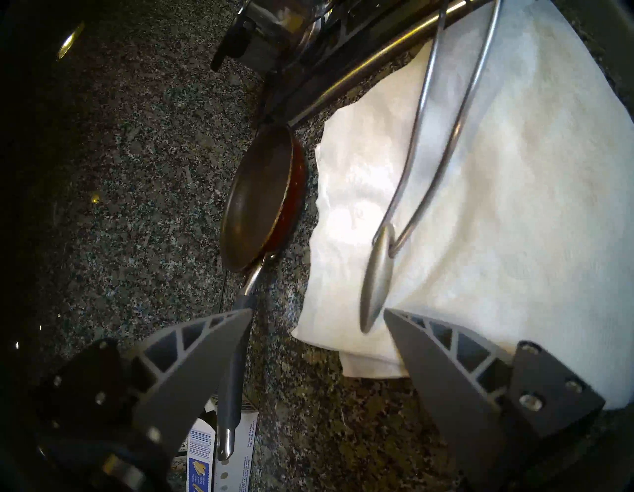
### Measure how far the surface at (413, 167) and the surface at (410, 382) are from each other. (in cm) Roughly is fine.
About 13cm.

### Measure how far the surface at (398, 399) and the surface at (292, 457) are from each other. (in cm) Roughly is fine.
About 14cm.

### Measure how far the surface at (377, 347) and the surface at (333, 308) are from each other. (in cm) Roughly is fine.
About 4cm.

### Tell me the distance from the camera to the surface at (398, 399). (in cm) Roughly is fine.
14cm.

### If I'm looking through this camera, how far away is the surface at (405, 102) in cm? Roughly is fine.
About 13cm from the camera.

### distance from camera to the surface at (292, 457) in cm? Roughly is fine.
Depth: 20cm.

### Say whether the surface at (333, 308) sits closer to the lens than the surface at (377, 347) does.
No.

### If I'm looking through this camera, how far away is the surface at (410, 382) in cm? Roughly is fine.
Approximately 14cm.

